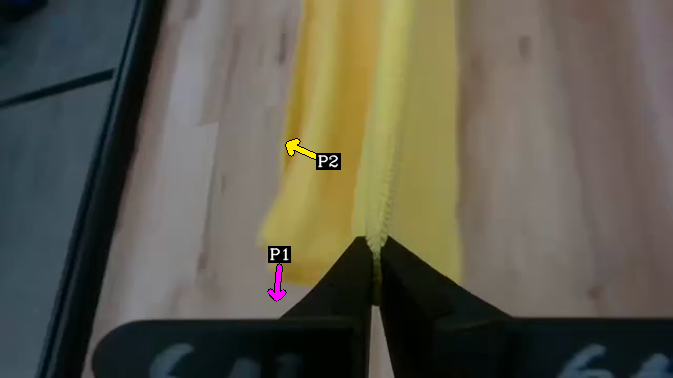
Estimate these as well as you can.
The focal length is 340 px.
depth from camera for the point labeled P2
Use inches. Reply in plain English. It's about 8.9in away.
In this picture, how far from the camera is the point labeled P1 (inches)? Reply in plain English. Somewhere near 8.0in.
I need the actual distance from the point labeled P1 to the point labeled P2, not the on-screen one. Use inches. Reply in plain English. Estimated: 3.8in.
